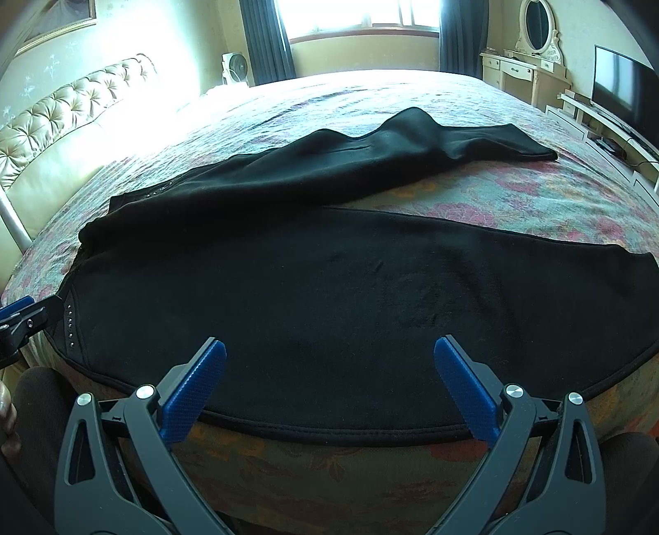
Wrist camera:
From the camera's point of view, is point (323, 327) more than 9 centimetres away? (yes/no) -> yes
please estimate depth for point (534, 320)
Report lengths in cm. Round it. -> 13 centimetres
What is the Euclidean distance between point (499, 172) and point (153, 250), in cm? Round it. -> 42 centimetres
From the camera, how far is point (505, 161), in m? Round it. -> 0.28 metres
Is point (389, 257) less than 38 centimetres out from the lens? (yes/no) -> yes
